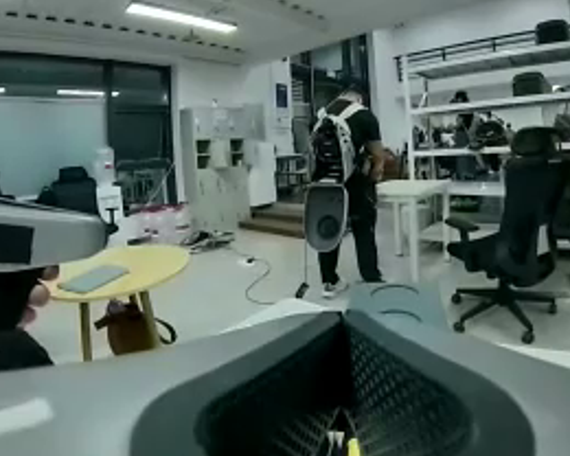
I'd like to know which is nearer the camera: the surface at 525,202 or the surface at 303,33.
The surface at 525,202
Determine the distance from the surface at 279,277 to the surface at 305,84. I need it in m. Round it.
4.3 meters
How much is the distance from the surface at 525,202 to the surface at 303,33? I need it in m. Round it.
4.1 meters
Which one's nearer, the surface at 224,49 or the surface at 305,84?
The surface at 224,49
Looking at this photo, is the surface at 279,277 farther from the camera than the surface at 268,53? Yes or no?
No
